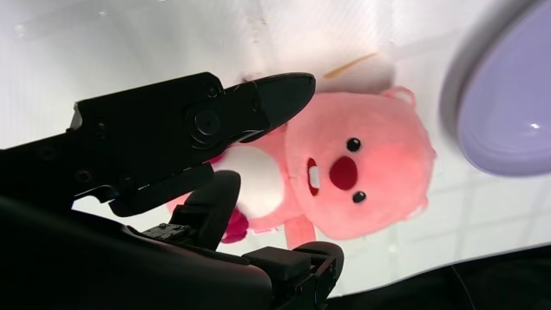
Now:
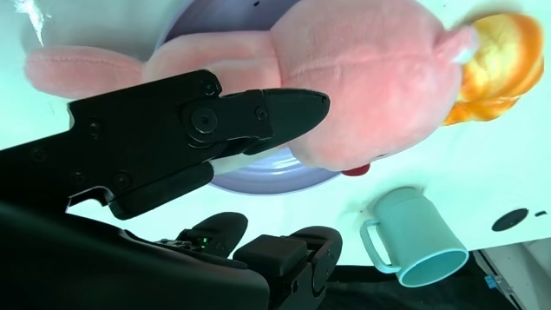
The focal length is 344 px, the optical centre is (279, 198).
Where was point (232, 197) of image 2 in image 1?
[492, 182]
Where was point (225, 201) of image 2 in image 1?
[484, 187]
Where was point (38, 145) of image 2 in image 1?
on the gripper
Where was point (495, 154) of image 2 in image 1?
out of view
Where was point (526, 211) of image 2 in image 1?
out of view
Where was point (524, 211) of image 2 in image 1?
out of view
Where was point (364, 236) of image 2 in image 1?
out of view
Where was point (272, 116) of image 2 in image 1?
on the gripper
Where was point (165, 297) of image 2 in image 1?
on the gripper
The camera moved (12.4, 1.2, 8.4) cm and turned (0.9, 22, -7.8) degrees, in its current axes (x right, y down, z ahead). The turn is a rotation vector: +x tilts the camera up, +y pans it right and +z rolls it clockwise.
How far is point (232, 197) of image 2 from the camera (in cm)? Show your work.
In image 1: (492, 182)
Lens distortion: small
With the camera's turn undone = (492, 182) rotated by (-0.9, -22, 7.8) degrees = (338, 206)
Shift in x = 338 - 232 = 106 px
Pixels from centre = 338 - 279 = 59 px
Depth = (focal length · move right - pixels from centre · move ahead) / shift = (344 · 12.4 - 59 · 8.4) / 106 = (4265.6 - 495.6) / 106 = 3770 / 106 = 35.6 cm
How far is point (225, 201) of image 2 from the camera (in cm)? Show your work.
In image 1: (484, 187)
Lens distortion: small
With the camera's turn undone = (484, 187) rotated by (-0.9, -22, 7.8) degrees = (332, 210)
Shift in x = 332 - 225 = 107 px
Pixels from centre = 332 - 279 = 53 px
Depth = (focal length · move right - pixels from centre · move ahead) / shift = (344 · 12.4 - 53 · 8.4) / 107 = (4265.6 - 445.2) / 107 = 3820.4 / 107 = 35.7 cm
